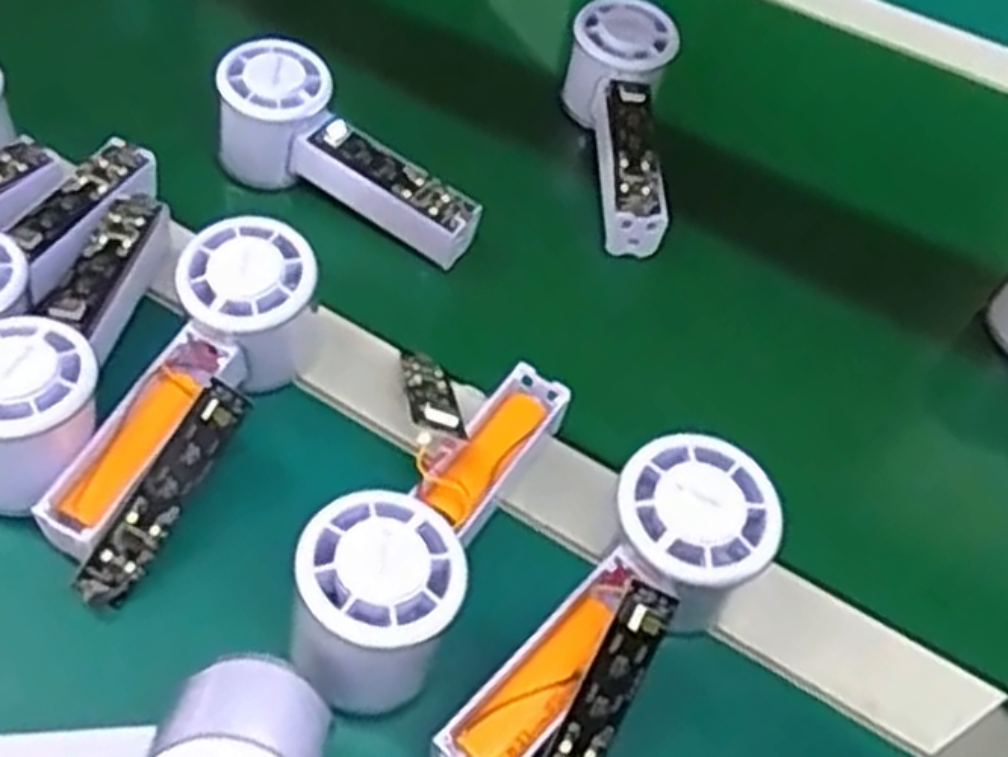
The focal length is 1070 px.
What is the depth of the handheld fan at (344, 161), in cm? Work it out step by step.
Endpoints: (216, 94), (481, 208)
Physical size ≈ 14.4 cm
Size in pixels = sqrt((481 - 216)^2 + (208 - 94)^2) = 288 px
Distance = focal length * physical size / size in pixels = 1070 * 14.4 / 288 = 53.5 cm
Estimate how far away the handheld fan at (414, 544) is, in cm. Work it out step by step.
Endpoints: (523, 364), (341, 713)
Physical size ≈ 15.1 cm
Size in pixels = sqrt((523 - 341)^2 + (713 - 364)^2) = 394 px
Distance = focal length * physical size / size in pixels = 1070 * 15.1 / 394 = 41.0 cm
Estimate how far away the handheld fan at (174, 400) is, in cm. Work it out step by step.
Endpoints: (291, 228), (79, 594)
Physical size ≈ 17.0 cm
Size in pixels = sqrt((291 - 79)^2 + (594 - 228)^2) = 423 px
Distance = focal length * physical size / size in pixels = 1070 * 17.0 / 423 = 43.0 cm
